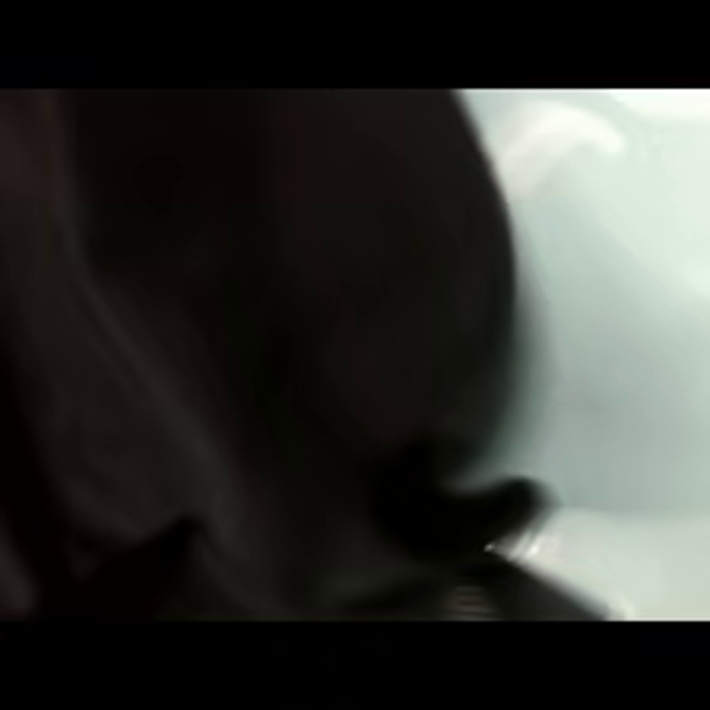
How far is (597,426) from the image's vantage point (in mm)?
146

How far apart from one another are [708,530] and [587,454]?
2.7 cm

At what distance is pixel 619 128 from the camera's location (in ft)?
0.384

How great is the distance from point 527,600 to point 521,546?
0.108 ft

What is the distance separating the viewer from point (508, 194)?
0.413 feet

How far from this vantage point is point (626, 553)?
0.156m

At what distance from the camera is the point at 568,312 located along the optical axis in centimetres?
13.6

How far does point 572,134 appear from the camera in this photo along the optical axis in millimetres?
121

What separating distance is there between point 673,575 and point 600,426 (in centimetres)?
3.7

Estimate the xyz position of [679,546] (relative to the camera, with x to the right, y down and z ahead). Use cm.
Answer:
(7.6, 3.1, 14.9)

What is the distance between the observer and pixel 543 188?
5.02 inches

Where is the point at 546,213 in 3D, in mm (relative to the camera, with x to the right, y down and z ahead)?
(42, -32, 128)

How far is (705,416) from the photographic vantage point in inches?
5.23

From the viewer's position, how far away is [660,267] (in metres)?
0.124

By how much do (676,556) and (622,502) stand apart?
15 millimetres

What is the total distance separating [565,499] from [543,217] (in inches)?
2.54

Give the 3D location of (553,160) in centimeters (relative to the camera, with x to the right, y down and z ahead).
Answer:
(4.2, -4.0, 12.5)

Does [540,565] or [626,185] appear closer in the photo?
[626,185]

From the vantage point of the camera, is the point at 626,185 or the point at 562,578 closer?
the point at 626,185
